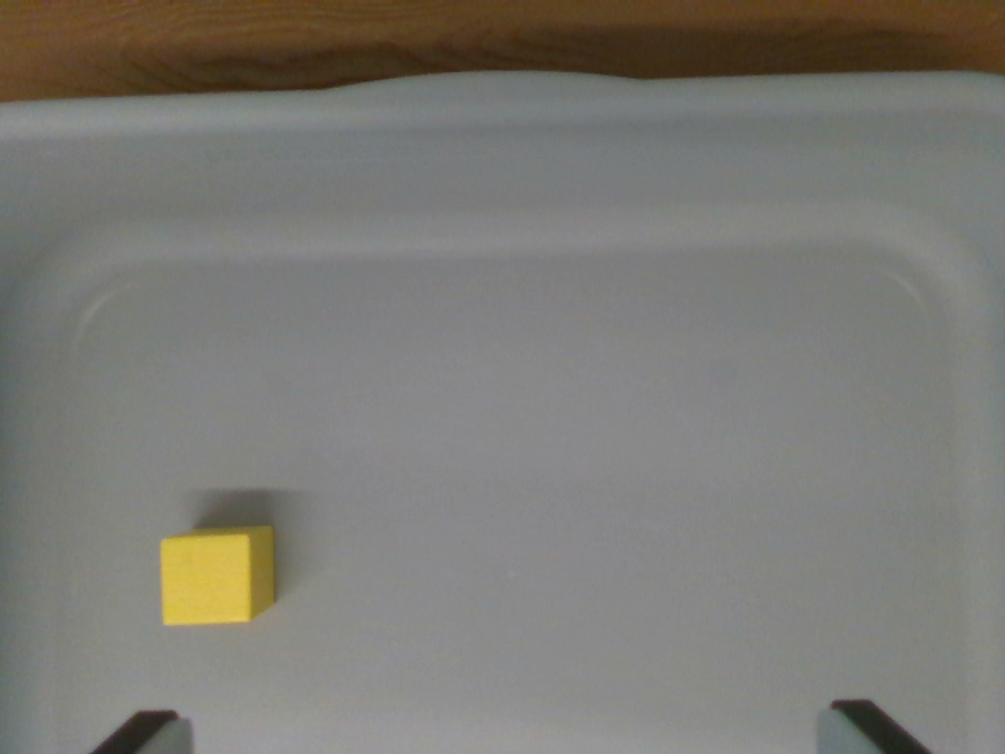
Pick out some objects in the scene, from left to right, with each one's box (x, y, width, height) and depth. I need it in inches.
gray plastic tray: [0, 75, 1005, 679], 20.6 in
yellow cube: [160, 526, 115, 99], 18.7 in

